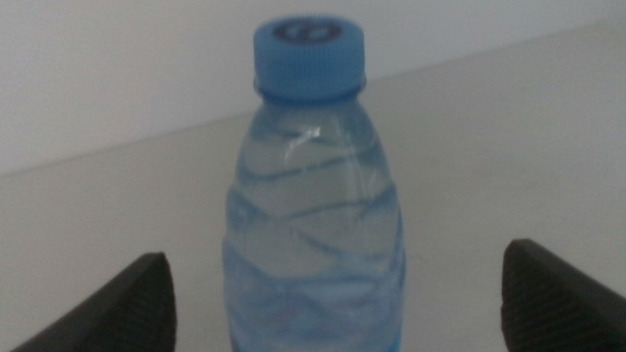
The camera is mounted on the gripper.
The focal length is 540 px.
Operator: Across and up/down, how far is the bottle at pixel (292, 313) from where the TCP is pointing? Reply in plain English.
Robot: Along its own axes, the gripper should go toward the bottle at pixel (292, 313) by 20 millimeters to the left and 110 millimeters down.
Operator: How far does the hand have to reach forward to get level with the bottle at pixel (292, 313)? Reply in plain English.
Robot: Ignoring sideways offset, the bottle at pixel (292, 313) is ahead of the fingertips along the gripper's pointing direction by 126 millimeters.
